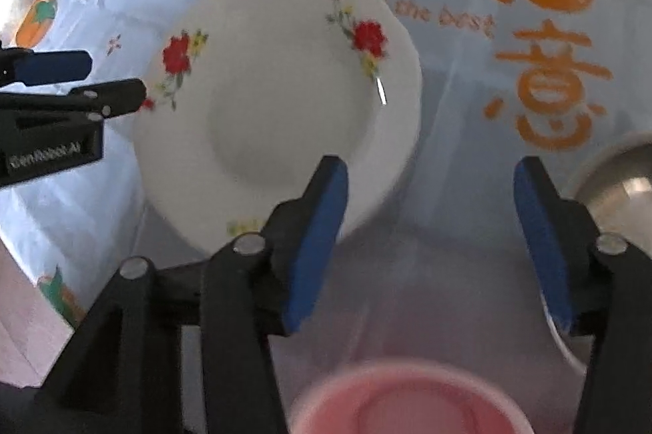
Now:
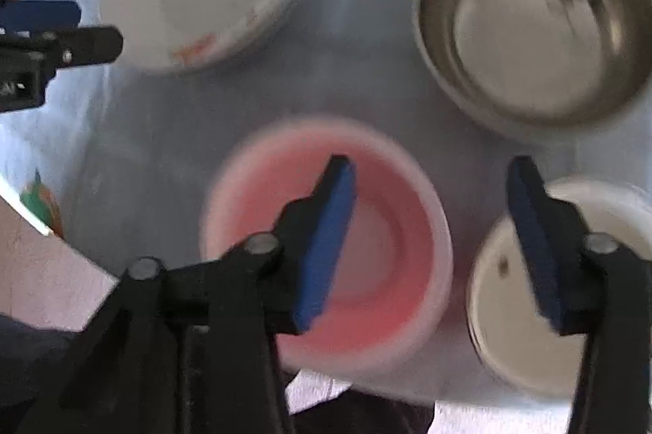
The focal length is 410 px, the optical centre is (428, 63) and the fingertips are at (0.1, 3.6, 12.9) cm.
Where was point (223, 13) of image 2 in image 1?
[295, 177]
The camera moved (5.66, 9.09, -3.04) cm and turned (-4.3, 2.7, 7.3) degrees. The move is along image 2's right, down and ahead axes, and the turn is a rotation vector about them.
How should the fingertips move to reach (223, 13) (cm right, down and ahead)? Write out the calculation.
In image 1: (295, 177)
Lens distortion: too large to triangulate
Estimated depth ~ 24.7 cm
Right of the camera ~ -13.6 cm
Down from the camera ~ -3.3 cm
From the fingertips = (right, down, depth) - fingertips = (-13.6, -3.3, 24.7) - (0.1, 3.6, 12.9) = (-13.7, -6.9, 11.8) cm
If I closed now, would that point be between the fingertips? no
